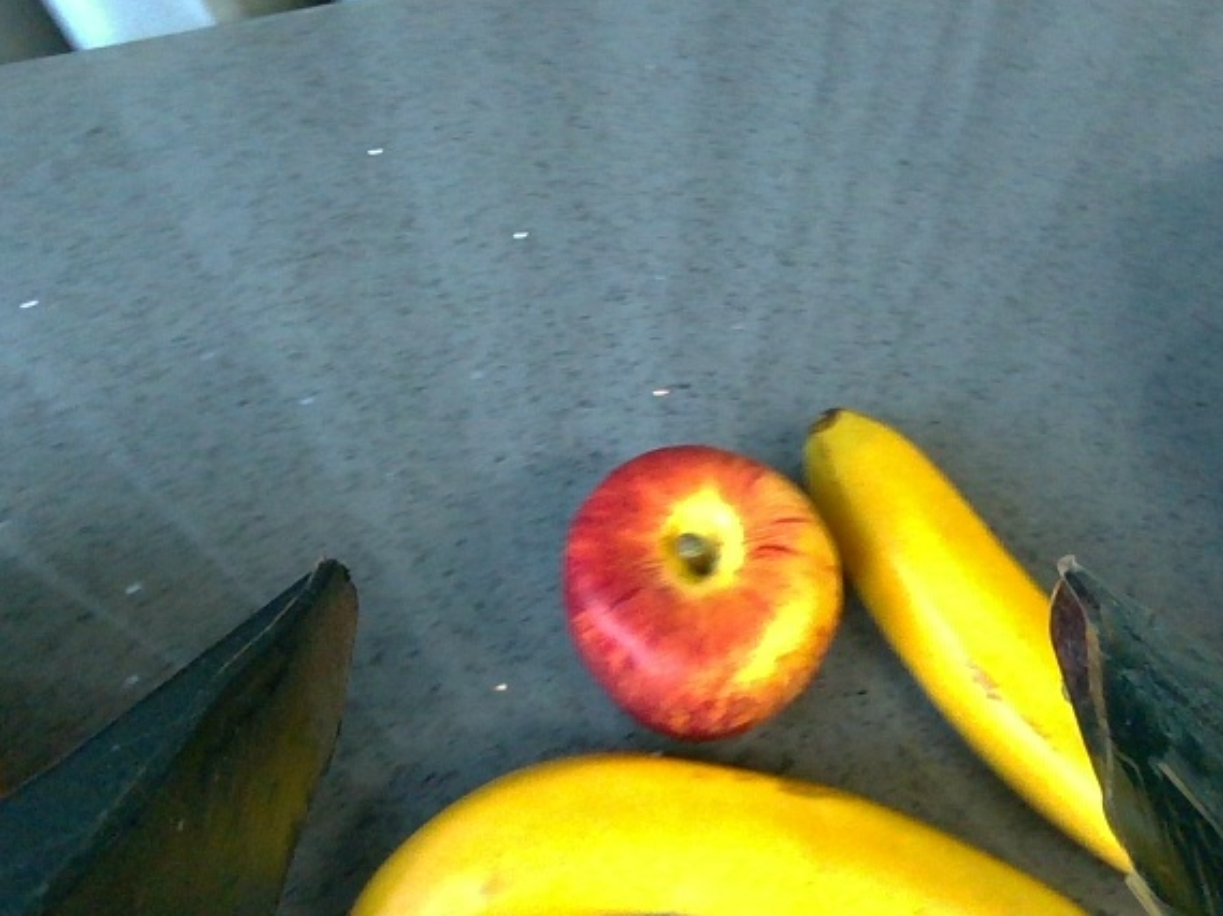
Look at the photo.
(1) Would swinging the camera right bring the banana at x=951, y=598 closer to the middle of the image?
Solution: yes
(2) After a 90-degree counterclockwise rotation of the image, is the banana positioned above or below the apple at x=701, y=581?
Solution: above
